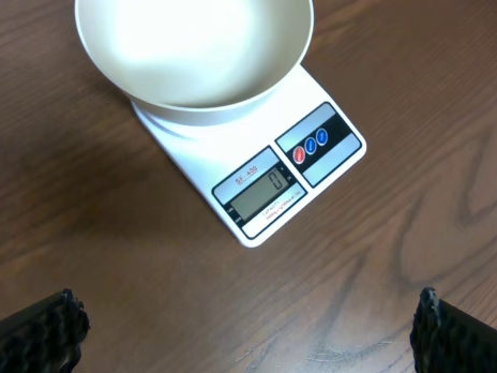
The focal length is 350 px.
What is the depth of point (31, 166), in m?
0.30
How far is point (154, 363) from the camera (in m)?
0.27
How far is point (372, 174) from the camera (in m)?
0.34
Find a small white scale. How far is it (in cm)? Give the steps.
Position in the image: (260, 161)
Endpoints: (189, 181), (313, 79)
Span in the image = √((313 - 189)² + (181 - 79)²) = 161 px
Real span ≈ 15.2 cm
Distance = focal length · real span / span in the image = 350 · 15.2 / 161 = 33.0 cm
